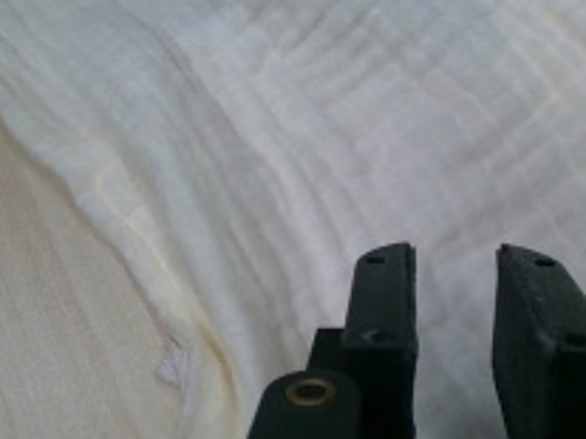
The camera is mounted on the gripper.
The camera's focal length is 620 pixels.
range to the surface at <196, 199>: 6.5 in
the surface at <451, 341> camera distance: 4.8 in
true distance the surface at <547, 177> to the cloth located at <502, 92>: 1.2 in
estimated depth of the cloth located at <502, 92>: 6.5 in
the surface at <287, 196> distance from viewpoint: 6.3 in
camera-to-surface at <513, 106> distance: 6.4 in
